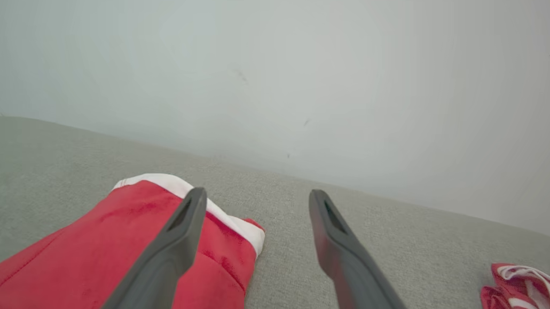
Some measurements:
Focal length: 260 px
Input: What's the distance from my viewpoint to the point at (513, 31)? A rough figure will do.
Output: 37 cm or so.
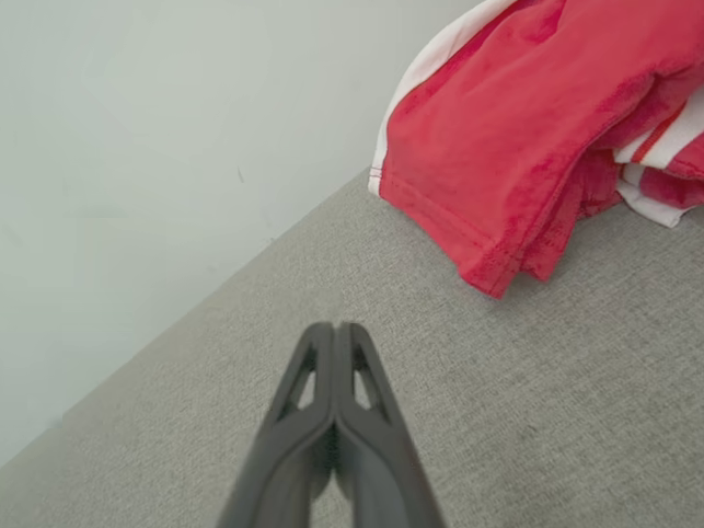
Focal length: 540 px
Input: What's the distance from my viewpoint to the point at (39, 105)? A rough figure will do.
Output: 54 cm or so.
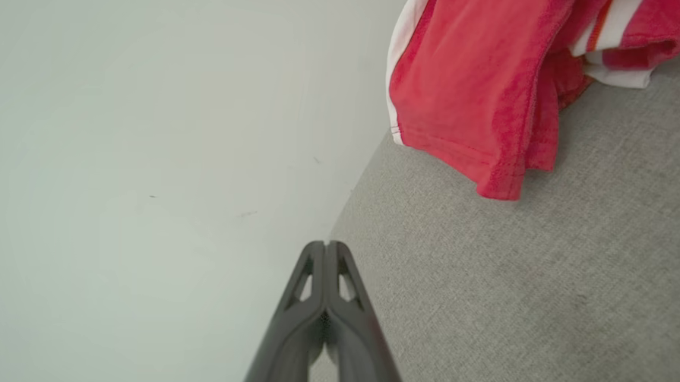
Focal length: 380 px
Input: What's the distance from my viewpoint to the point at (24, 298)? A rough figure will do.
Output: 59 cm or so.
